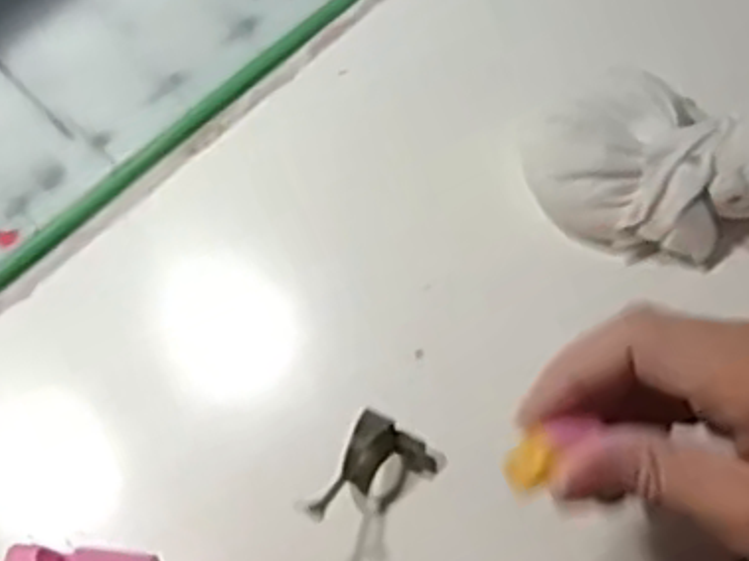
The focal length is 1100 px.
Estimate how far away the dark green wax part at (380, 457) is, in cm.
37.4
